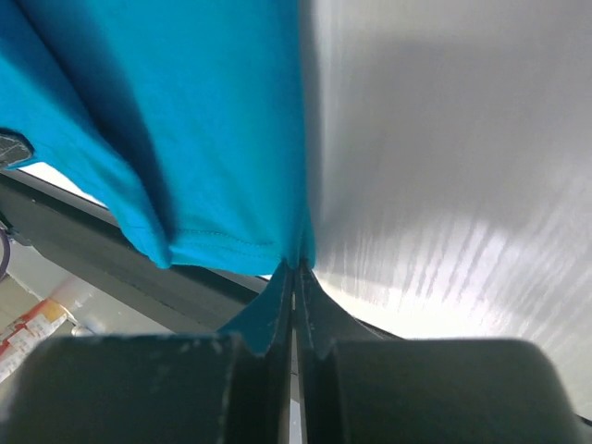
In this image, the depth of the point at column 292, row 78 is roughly 3.5 inches.
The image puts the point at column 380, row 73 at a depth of 3.1 inches.
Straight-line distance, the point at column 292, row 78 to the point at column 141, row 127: 2.8 inches.
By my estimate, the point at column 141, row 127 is 5.2 inches from the camera.
